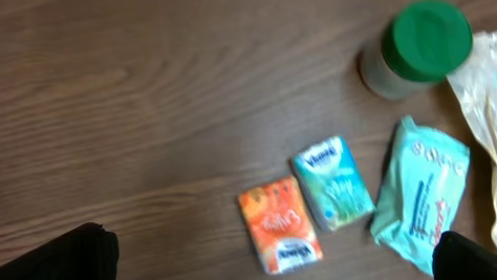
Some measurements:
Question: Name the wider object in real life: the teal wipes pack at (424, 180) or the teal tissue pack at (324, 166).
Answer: the teal wipes pack

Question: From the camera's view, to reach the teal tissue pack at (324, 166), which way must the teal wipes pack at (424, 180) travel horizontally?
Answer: left

